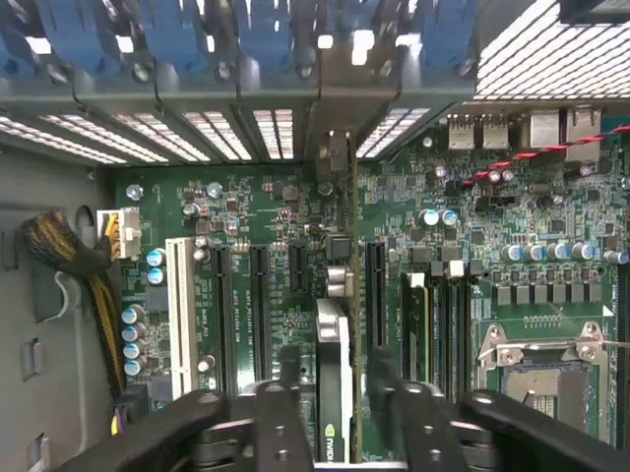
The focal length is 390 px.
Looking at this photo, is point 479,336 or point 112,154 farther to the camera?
point 479,336

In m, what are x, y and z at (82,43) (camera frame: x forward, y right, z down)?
(0.084, -0.051, -0.043)

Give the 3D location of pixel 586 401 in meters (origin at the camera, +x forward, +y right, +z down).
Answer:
(0.216, 0.154, 0.091)

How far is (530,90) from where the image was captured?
161 millimetres

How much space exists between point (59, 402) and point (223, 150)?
0.128 meters

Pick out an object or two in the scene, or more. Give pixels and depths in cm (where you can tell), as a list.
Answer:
- gpu (334, 383)
- motherboard (491, 226): 21.1 cm

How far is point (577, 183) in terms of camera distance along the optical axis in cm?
21.2

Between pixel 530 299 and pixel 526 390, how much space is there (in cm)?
5.2

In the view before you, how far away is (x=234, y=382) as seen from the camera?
0.207 meters

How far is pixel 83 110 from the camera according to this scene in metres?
0.105

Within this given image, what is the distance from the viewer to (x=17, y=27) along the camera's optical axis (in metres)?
0.086

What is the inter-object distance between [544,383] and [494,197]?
110 millimetres

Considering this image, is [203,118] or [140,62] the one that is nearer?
[140,62]

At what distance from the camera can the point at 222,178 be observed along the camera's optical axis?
20.4 cm

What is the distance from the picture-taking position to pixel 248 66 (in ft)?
0.313

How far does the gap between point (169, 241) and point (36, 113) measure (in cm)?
9.3

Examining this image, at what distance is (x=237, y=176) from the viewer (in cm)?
20.4

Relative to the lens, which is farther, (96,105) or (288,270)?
(288,270)
